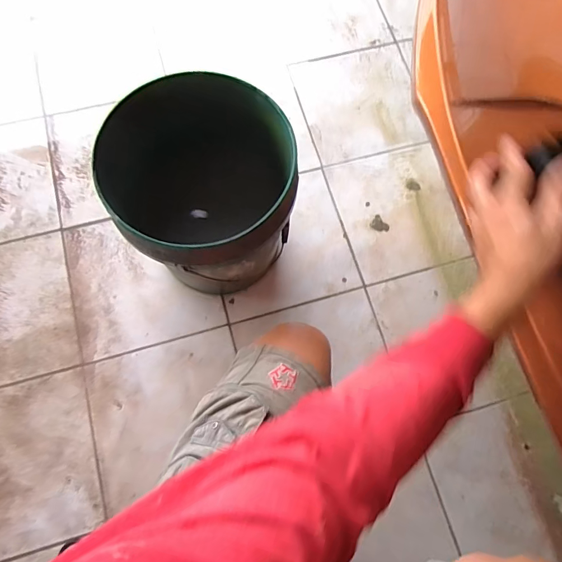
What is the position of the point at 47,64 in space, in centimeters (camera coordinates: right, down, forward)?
(-59.4, -55.0, 102.7)

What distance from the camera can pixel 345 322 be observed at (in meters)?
0.85

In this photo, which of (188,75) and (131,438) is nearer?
(188,75)

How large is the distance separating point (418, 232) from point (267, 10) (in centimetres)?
73.6

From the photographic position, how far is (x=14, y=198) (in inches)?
36.61

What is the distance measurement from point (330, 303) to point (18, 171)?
2.594 feet

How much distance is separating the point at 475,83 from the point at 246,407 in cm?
53.5

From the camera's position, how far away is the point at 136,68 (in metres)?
1.03

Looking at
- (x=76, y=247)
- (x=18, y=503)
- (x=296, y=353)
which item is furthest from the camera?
(x=76, y=247)

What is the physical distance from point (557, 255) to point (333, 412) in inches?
9.34

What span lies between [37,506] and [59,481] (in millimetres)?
57

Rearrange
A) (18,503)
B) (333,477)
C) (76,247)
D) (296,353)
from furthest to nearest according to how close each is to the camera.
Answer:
(76,247) > (18,503) > (296,353) > (333,477)

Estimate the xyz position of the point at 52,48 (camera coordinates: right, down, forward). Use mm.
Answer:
(-587, -597, 1039)

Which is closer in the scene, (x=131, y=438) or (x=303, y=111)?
(x=131, y=438)

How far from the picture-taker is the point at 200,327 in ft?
2.77

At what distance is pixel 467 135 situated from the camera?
1.763 feet

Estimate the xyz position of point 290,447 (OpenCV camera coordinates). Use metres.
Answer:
(0.007, 0.133, 0.322)

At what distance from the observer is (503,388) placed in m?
0.82

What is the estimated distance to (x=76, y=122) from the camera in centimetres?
97.6

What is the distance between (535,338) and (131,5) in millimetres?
1205

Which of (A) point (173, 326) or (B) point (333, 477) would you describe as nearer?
(B) point (333, 477)

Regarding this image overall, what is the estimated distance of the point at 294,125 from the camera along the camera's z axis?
3.226 feet

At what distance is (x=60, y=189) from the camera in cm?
92.9
